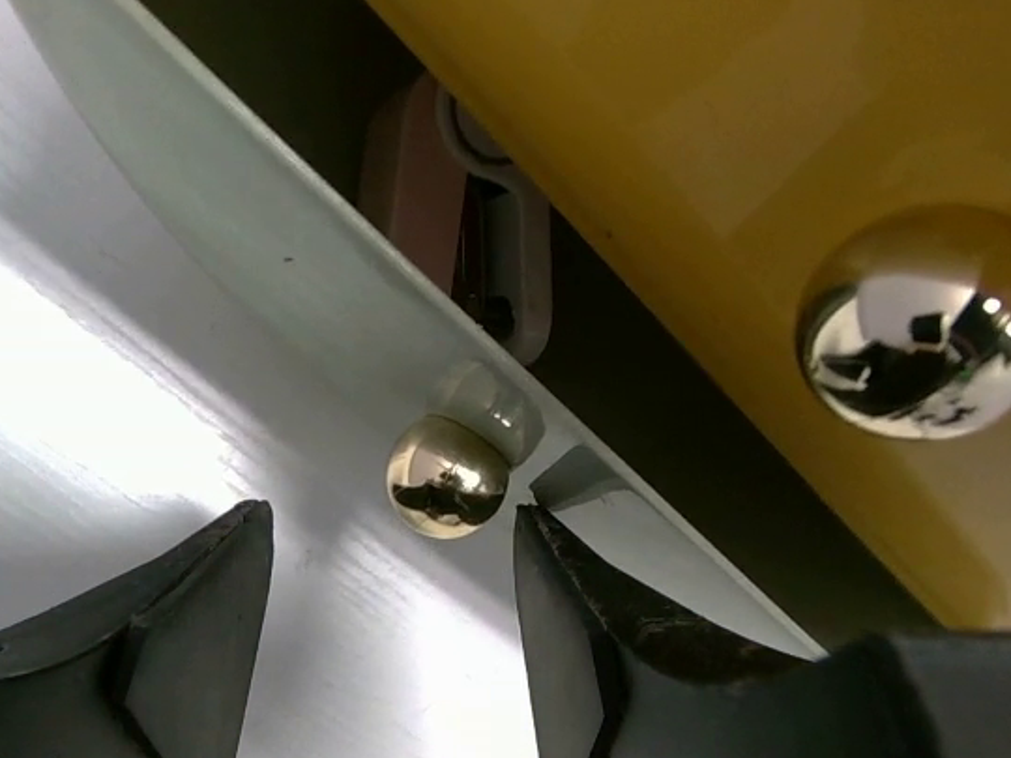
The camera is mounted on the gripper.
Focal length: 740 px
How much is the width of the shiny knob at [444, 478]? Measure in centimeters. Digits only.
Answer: 2.1
